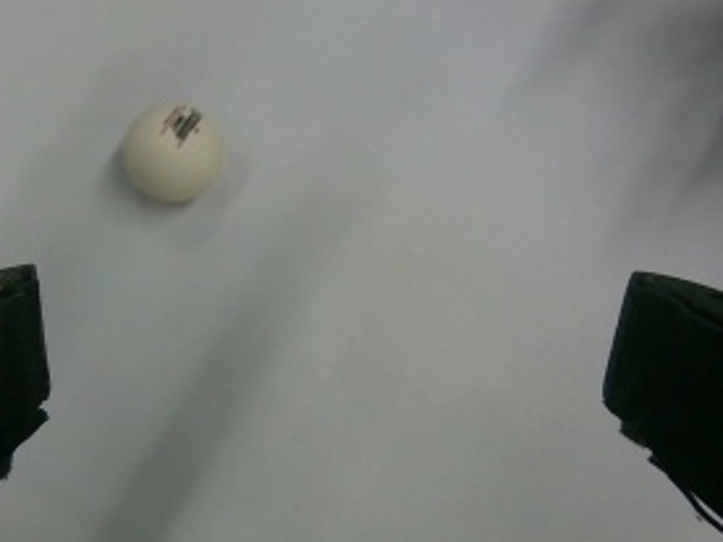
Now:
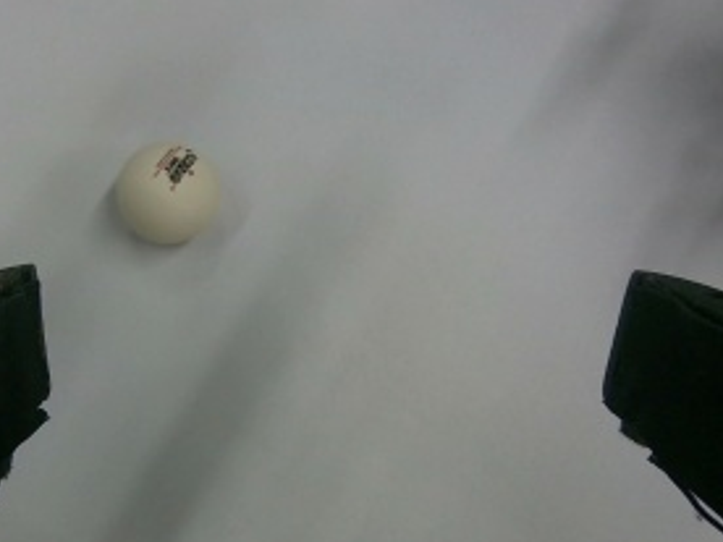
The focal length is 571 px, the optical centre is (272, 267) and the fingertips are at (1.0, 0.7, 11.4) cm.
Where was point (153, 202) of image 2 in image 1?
[159, 160]
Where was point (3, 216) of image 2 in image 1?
[10, 182]
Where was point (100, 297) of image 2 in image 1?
[108, 258]
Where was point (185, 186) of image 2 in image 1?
[191, 143]
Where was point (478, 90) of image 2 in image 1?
[467, 58]
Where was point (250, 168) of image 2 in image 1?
[250, 130]
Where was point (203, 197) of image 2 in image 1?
[207, 156]
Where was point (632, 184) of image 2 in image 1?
[614, 155]
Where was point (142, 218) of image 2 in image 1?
[149, 176]
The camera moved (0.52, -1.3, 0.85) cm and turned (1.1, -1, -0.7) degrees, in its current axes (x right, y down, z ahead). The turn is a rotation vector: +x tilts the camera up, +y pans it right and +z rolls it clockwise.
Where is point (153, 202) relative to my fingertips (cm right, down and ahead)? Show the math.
Same point in image 1: (159, 160)
Lens distortion: small
Corrected for the turn = (159, 160) rotated by (-1.1, 1, 0.7) degrees = (171, 170)
Disparity in y = 170 - 202 = -32 px
Pixels from centre = 170 - 267 = -97 px
Depth = (focal length × move down - pixels from centre × move ahead) / disparity = (571 × (-1.3) - (-97) × 0.85) / (-32) = (-742.3 - (-82.45)) / (-32) = -659.85 / (-32) = 20.6 cm
Right of the camera = (x - centre x) × depth / focal length = (153 - 272) × 20.6 / 571 = -4.3 cm
Down from the camera = (y - centre y) × depth / focal length = (202 - 267) × 20.6 / 571 = -2.3 cm
Offset = (right, down, depth) - fingertips = (-4.3, -2.3, 20.6) - (1.0, 0.7, 11.4) = (-5.3, -3.0, 9.2) cm
Is that point where the fingertips would close? no
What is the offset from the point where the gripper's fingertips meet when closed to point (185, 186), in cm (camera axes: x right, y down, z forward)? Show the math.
Same point in image 1: (191, 143)
Lens distortion: small
Corrected for the turn = (191, 143) rotated by (-1.1, 1, 0.7) degrees = (203, 154)
Disparity in y = 154 - 186 = -32 px
Pixels from centre = 154 - 267 = -113 px
Depth = (focal length × move down - pixels from centre × move ahead) / disparity = (571 × (-1.3) - (-113) × 0.85) / (-32) = (-742.3 - (-96.05)) / (-32) = -646.25 / (-32) = 20.2 cm
Right of the camera = (x - centre x) × depth / focal length = (185 - 272) × 20.2 / 571 = -3.1 cm
Down from the camera = (y - centre y) × depth / focal length = (186 - 267) × 20.2 / 571 = -2.9 cm
Offset = (right, down, depth) - fingertips = (-3.1, -2.9, 20.2) - (1.0, 0.7, 11.4) = (-4.1, -3.6, 8.8) cm
Is that point where the fingertips would close? no
